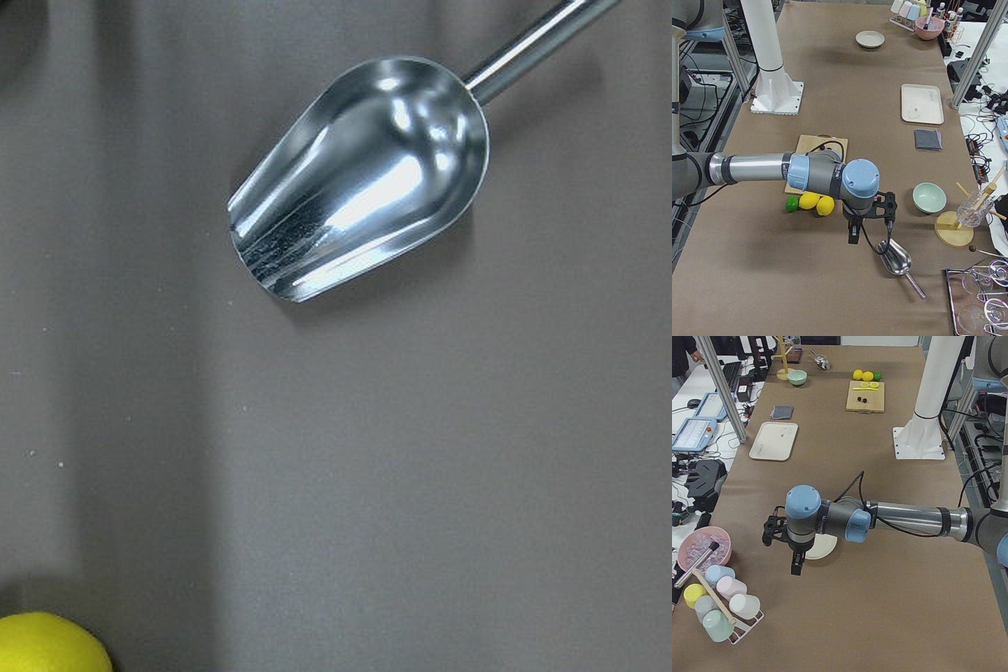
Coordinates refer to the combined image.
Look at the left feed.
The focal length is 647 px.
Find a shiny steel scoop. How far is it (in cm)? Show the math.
Position in the image: (364, 174)
Endpoints: (355, 67), (482, 181)
Size in pixels = √((482 - 355)² + (181 - 67)²) = 171 px
Physical size ≈ 8.9 cm
Distance from the camera = focal length · physical size / size in pixels = 647 · 8.9 / 171 = 33.7 cm
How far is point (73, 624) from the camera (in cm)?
38.7
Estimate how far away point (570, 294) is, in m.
0.37
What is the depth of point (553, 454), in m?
0.37
